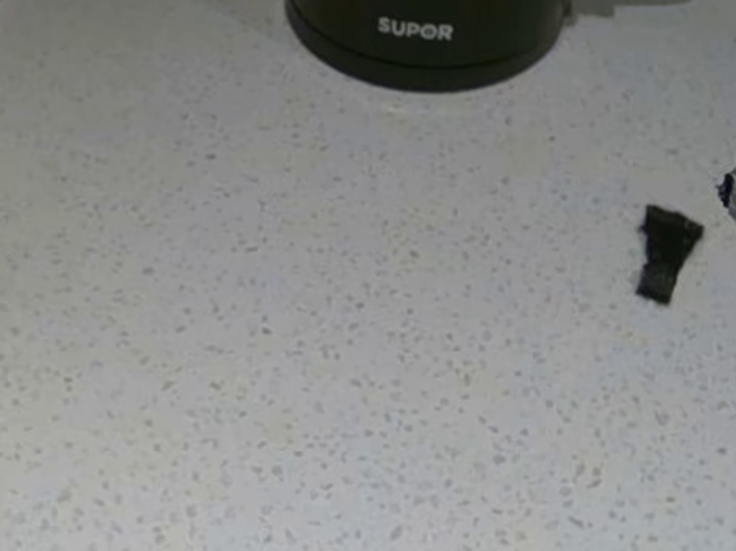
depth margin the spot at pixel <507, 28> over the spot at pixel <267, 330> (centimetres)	6.5
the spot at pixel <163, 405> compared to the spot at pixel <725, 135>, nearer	spot at pixel <163, 405>
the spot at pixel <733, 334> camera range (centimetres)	40.7
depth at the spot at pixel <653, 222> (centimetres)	44.1
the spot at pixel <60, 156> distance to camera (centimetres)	44.9
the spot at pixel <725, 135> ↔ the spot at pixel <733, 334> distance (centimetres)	11.3
